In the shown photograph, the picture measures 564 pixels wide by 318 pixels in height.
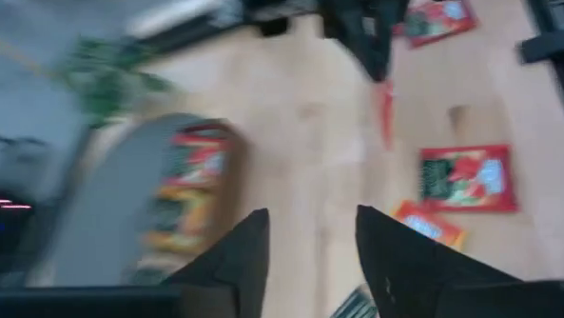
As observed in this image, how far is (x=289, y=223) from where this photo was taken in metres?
0.35

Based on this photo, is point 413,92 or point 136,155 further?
point 136,155

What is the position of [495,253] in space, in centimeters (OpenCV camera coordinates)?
(17.6, 7.8, 25.1)

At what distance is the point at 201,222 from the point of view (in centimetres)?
35.3

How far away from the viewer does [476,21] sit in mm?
353

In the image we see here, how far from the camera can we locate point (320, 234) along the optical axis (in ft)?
1.06

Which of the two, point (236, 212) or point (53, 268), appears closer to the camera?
point (236, 212)

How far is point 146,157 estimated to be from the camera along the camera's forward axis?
0.52m

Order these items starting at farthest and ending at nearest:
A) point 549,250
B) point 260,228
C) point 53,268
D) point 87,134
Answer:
point 87,134 → point 53,268 → point 549,250 → point 260,228

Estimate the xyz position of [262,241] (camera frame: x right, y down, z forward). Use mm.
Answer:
(-5, 23, 86)

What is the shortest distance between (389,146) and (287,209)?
134mm

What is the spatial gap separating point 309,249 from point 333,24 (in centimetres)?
21.8

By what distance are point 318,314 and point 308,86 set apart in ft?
0.93

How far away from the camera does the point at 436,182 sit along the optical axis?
11.56 inches

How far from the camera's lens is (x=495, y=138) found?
0.29m

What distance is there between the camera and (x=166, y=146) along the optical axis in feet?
1.67

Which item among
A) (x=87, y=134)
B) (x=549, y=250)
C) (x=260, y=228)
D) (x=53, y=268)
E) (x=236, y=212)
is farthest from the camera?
(x=87, y=134)

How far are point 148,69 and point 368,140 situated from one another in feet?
1.71

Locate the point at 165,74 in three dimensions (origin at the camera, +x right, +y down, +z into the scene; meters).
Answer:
(-0.235, -0.169, 0.616)

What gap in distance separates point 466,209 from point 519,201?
41mm

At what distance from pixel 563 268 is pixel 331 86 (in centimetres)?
29.4

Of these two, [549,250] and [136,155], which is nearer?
[549,250]

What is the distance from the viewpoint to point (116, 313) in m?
0.04
